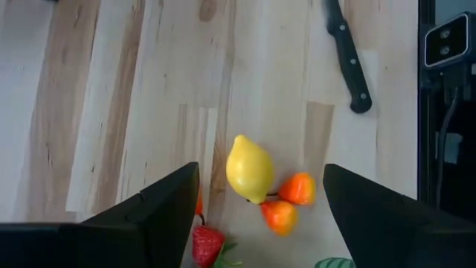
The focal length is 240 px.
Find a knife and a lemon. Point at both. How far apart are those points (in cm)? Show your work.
Knife: pixel (348, 55), depth ≈ 26.3 cm
Lemon: pixel (250, 167), depth ≈ 21.1 cm
Difference across the image ≈ 16.0 cm
Depth difference = 26.3 - 21.1 = 5.2 cm
Distance = sqrt(difference across the image^2 + depth difference^2) = sqrt(16.0^2 + 5.2^2) = 16.8 cm
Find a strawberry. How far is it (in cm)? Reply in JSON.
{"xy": [207, 243], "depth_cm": 21.3}
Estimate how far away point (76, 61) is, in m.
0.240
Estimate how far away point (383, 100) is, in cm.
27.4
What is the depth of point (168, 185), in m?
0.081
